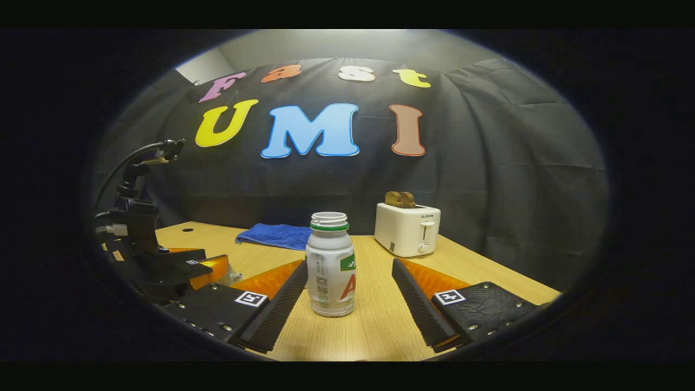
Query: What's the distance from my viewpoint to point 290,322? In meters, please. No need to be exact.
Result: 0.16 meters
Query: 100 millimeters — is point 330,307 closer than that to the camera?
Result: no
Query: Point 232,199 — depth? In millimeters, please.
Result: 576 millimeters
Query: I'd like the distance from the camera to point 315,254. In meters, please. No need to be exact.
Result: 0.16 meters
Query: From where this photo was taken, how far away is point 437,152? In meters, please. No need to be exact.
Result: 0.60 meters
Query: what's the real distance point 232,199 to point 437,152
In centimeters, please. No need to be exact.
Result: 84 centimeters
